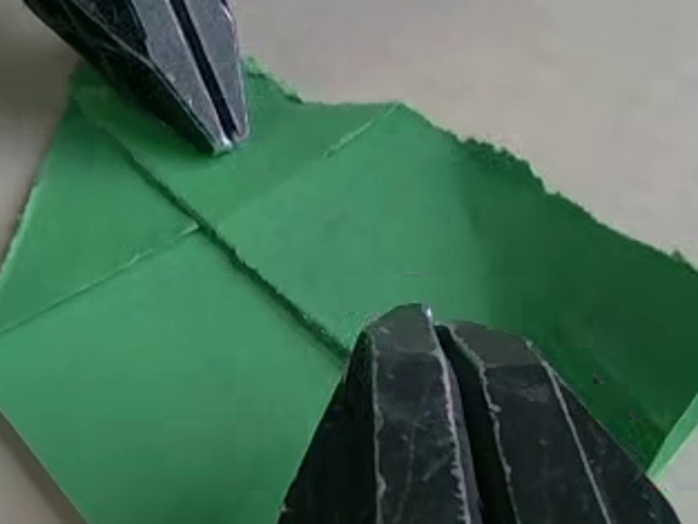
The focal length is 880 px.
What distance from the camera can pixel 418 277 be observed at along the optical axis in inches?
5.24

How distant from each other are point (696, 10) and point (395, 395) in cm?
12.8

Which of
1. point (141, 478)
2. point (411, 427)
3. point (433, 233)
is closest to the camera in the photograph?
point (411, 427)

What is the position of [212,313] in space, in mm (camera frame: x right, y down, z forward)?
(-20, 8, 133)

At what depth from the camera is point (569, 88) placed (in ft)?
0.50

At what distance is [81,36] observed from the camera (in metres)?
0.15

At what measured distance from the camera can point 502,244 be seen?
13.7 centimetres

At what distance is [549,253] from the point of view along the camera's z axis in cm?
13.4

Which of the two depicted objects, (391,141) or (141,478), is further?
(391,141)

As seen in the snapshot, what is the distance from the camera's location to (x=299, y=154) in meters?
0.15

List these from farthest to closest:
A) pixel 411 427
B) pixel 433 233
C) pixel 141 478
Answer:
pixel 433 233 > pixel 141 478 > pixel 411 427

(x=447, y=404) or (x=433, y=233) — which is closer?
(x=447, y=404)

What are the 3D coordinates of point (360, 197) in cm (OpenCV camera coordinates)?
(0.2, -1.1, 14.4)

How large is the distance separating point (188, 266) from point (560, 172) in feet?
0.20

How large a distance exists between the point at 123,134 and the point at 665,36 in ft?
0.33

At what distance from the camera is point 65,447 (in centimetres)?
11.9

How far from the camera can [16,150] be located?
151mm

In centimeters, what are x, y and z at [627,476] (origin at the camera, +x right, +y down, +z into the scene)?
(2.2, 1.7, 6.8)

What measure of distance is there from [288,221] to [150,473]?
46mm

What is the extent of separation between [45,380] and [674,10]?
131 millimetres

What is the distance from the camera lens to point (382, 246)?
138 millimetres

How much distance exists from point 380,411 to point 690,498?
0.194 feet

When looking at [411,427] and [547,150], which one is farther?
[547,150]
